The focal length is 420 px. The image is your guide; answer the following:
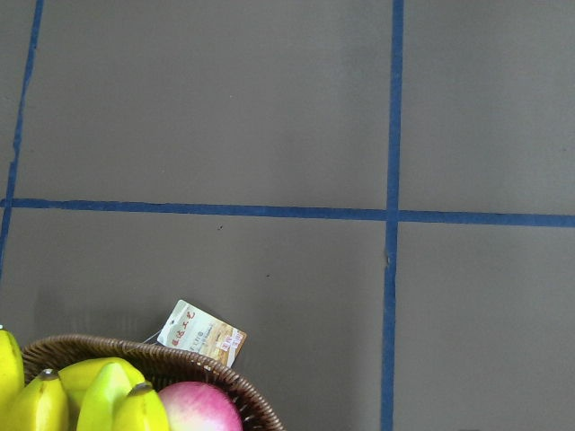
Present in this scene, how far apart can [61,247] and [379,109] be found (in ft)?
1.141

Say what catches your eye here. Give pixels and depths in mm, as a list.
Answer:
- pink-red apple (199, 409): 309 mm
- paper tag (200, 333): 376 mm

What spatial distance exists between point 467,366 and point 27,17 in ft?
1.929

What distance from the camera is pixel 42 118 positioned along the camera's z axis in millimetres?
454

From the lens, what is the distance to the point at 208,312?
0.390m

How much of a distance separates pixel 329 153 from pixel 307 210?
57mm

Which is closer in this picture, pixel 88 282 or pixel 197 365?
pixel 197 365

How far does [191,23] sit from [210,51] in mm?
40

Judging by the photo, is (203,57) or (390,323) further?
(203,57)

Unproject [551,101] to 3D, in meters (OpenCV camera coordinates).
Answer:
(0.227, -0.097, 0.357)

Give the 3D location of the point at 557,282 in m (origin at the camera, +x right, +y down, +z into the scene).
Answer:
(0.220, 0.056, 0.338)

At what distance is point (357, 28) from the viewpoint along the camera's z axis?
39.9 centimetres

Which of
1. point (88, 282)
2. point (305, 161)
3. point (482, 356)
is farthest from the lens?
point (88, 282)

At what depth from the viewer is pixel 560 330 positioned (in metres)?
0.334

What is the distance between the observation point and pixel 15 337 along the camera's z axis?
16.74 inches

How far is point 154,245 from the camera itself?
0.409 metres

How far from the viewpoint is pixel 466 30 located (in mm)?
379

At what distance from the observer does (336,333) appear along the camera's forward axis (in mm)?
366
